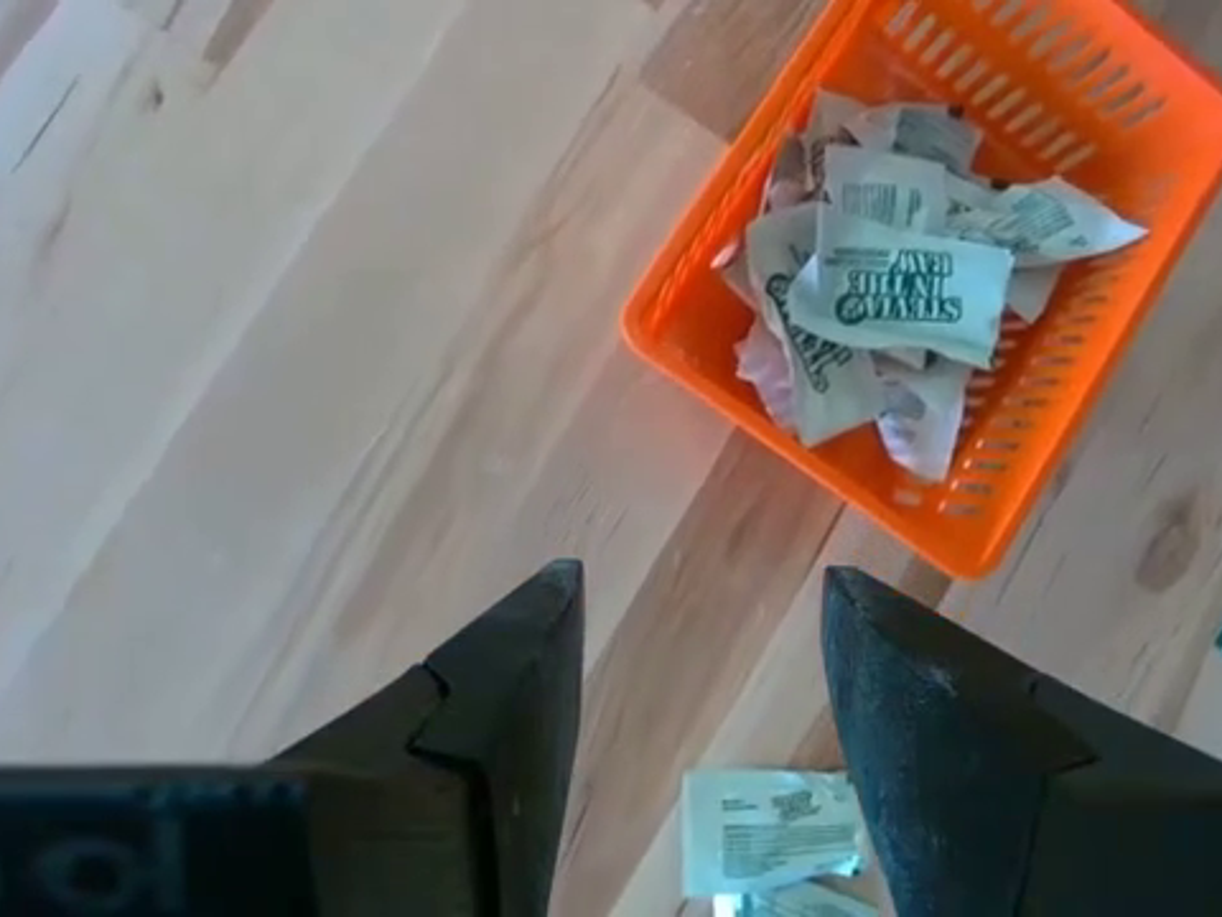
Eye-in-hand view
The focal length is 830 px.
### Measure the width of the pale packet located at (907, 291) from the image. Round it.
0.03 m

### How much does the pale packet located at (907, 291) measure along its longest side? Round it.
0.05 m

